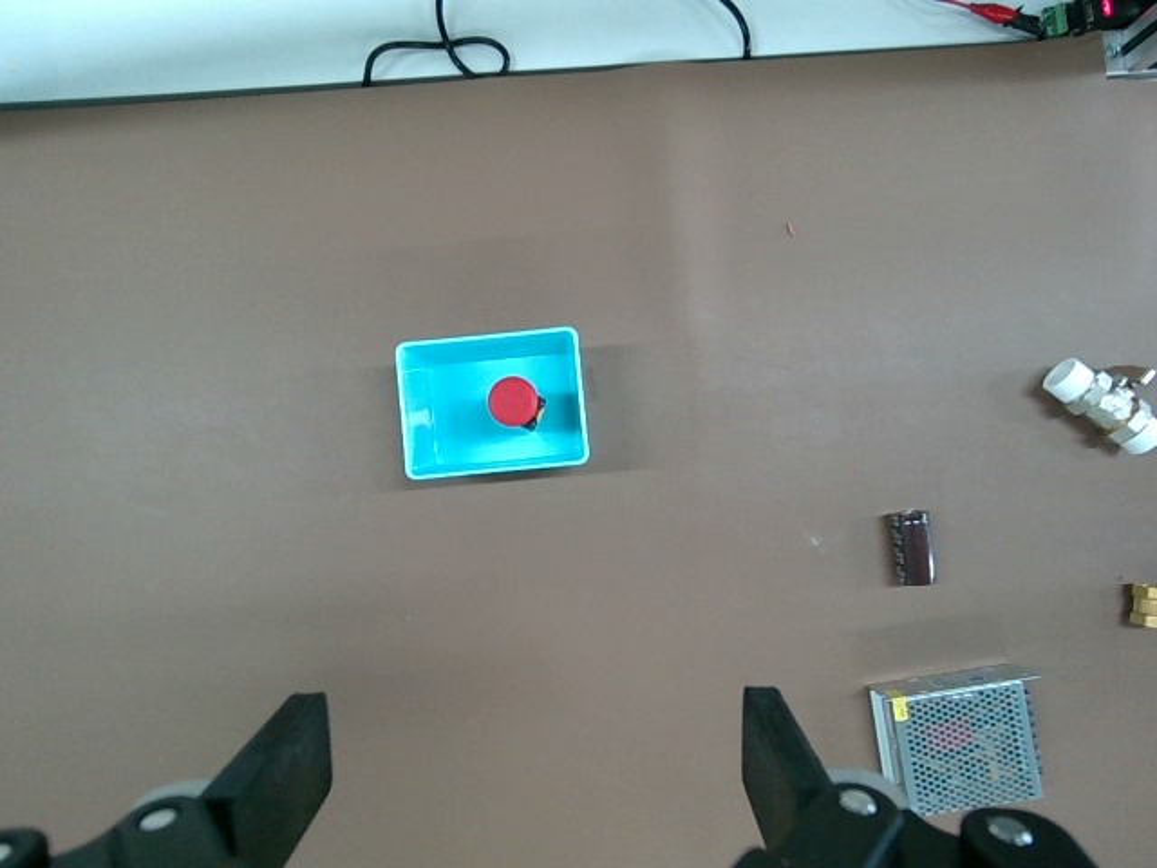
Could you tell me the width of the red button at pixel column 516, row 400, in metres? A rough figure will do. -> 0.04 metres.
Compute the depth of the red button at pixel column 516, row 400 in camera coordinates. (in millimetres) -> 533 millimetres.
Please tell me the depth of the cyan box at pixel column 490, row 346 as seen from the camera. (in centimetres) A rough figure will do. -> 57 centimetres.
